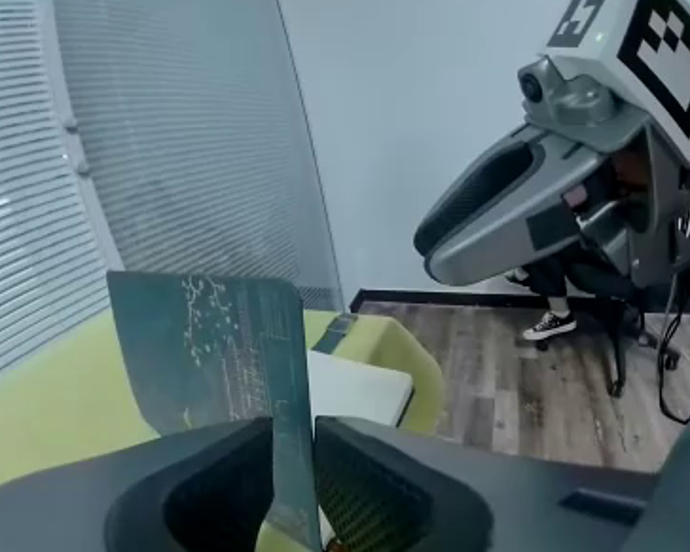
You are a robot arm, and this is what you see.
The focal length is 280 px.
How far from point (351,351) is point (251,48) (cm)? 119.4 cm.
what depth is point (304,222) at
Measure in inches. 49.4 in.
